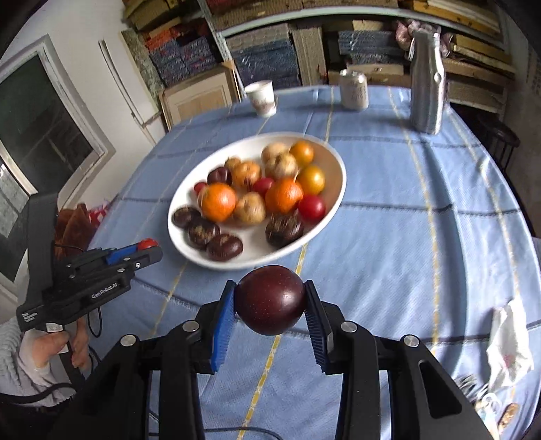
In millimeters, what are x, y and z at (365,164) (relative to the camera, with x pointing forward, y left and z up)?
(304, -147, 88)

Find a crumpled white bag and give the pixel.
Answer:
[509,347]

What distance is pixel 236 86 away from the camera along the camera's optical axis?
3.808ft

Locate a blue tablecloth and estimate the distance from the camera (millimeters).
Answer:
(426,238), 203 millimeters

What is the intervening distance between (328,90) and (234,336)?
605 mm

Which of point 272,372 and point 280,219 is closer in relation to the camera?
point 272,372

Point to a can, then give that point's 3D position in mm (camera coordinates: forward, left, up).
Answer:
(352,89), at (378, -176, 285)

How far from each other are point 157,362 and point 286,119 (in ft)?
1.663

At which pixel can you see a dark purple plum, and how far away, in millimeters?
[269, 299], 103 millimeters

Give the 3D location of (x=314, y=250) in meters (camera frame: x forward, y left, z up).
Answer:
(0.240, -0.050, -0.034)

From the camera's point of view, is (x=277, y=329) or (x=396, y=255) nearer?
(x=277, y=329)

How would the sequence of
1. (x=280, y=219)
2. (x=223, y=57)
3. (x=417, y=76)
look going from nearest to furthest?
(x=280, y=219) → (x=417, y=76) → (x=223, y=57)

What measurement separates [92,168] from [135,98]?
1.914 ft

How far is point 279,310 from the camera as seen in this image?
0.335 ft

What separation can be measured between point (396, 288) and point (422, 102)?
347 millimetres

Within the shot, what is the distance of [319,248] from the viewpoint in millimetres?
239

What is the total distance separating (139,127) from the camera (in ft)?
4.096

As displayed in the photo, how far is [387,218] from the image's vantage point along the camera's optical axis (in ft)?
0.776

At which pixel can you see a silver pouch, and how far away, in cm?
[427,85], 24.8 cm

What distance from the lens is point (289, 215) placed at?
23.6 cm

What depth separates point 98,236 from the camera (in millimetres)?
401

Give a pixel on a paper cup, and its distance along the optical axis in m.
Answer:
(262,97), 0.464 m

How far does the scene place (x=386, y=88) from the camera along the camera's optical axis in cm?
43.2
